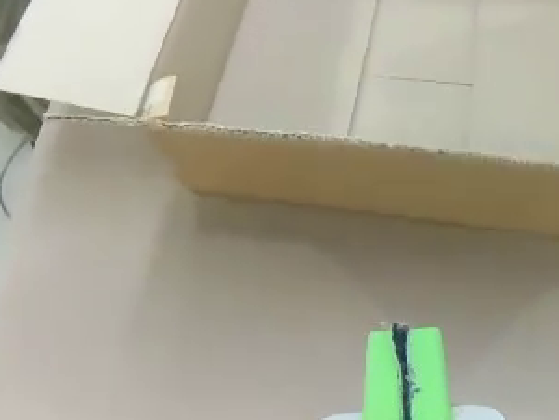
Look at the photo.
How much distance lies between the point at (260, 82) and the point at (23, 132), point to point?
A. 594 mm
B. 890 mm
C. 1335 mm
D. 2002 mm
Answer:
C
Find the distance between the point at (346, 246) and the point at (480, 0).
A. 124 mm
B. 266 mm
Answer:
B
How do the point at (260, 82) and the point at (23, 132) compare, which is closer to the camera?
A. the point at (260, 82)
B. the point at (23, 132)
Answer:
A
